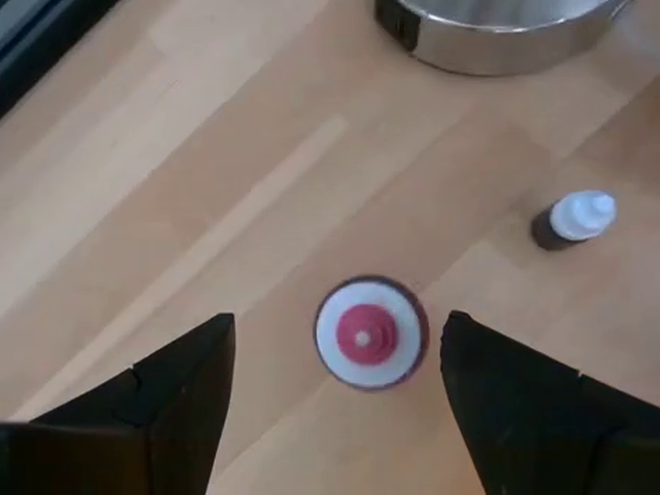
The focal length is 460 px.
### If paper is unrolled rightward across the image from beyond both, which of the pink-red cap near x=370, y=334 or the white cap near x=573, y=222 vanishes under it second?
the white cap

### If the robot turns its camera a little to the right, does the white cap near x=573, y=222 move toward the middle of the view?
yes

### After mirroring the image top-to-bottom, which would appear higher, the pink-red cap near x=370, y=334 or the white cap near x=573, y=222?
the pink-red cap

